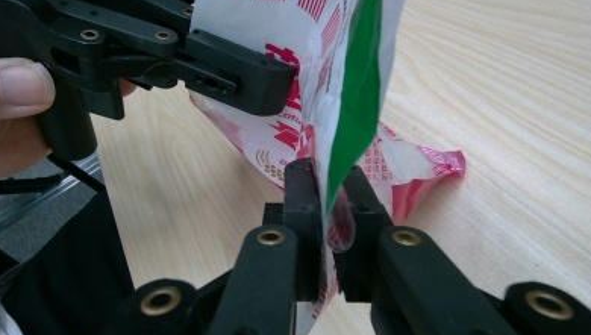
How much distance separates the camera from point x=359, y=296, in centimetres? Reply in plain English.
Point x=359, y=296 is at a depth of 7.9 centimetres.
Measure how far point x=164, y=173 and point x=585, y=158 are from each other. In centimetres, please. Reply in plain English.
The real-world distance between point x=164, y=173 and point x=585, y=158 is approximately 28.5 centimetres.
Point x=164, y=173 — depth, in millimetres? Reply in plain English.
Looking through the camera, point x=164, y=173 is about 269 millimetres away.
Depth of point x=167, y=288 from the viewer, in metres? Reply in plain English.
Point x=167, y=288 is at a depth of 0.056 metres.
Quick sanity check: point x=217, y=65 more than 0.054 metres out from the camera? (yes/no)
Yes
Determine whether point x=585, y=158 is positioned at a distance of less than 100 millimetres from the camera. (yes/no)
No
